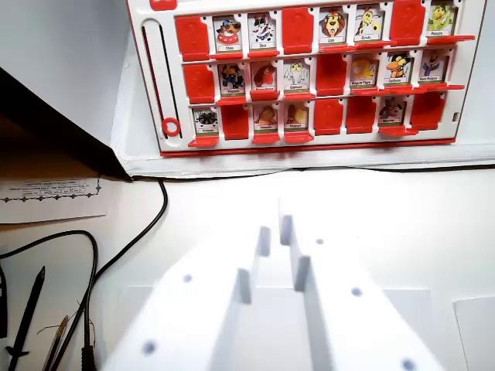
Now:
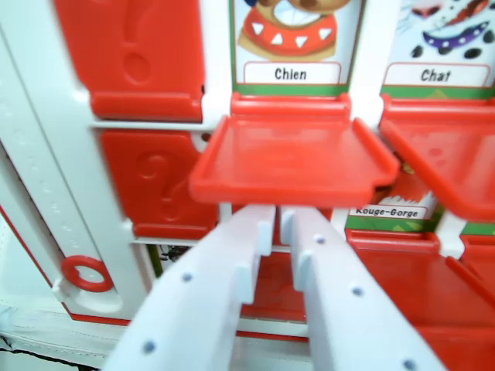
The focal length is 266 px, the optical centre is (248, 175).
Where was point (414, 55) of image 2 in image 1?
[256, 41]
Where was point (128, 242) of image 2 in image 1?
[187, 105]
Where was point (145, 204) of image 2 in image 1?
[193, 89]
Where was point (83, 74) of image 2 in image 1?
[181, 50]
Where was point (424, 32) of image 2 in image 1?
[256, 35]
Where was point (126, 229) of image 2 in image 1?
[187, 100]
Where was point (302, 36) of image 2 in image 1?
[230, 38]
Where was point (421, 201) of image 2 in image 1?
[272, 83]
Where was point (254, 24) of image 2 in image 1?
[219, 36]
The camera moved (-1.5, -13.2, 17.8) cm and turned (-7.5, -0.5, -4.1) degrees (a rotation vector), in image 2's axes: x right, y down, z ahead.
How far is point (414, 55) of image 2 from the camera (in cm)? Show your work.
Match in image 1: (256, 41)
Lens distortion: small
With the camera's turn undone = (256, 41) rotated by (7.5, 0.5, 4.1) degrees = (271, -5)
Shift in x = 271 - 414 = -143 px
Pixels from centre = 271 - 248 = 23 px
Depth = (focal length · move right - pixels from centre · move ahead) / shift = (266 · (-1.5) - 23 · 17.8) / (-143) = (-399 - 409.4) / (-143) = -808.4 / (-143) = 5.7 cm
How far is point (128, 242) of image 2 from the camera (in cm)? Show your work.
Match in image 1: (187, 105)
Lens distortion: small
With the camera's turn undone = (187, 105) rotated by (7.5, 0.5, 4.1) degrees = (193, 62)
Shift in y = 62 - 242 = -180 px
Pixels from centre = 62 - 175 = -113 px
Depth = (focal length · move down - pixels from centre · move ahead) / shift = (266 · (-13.2) - (-113) · 17.8) / (-180) = (-3511.2 - (-2011.4)) / (-180) = -1499.8 / (-180) = 8.3 cm
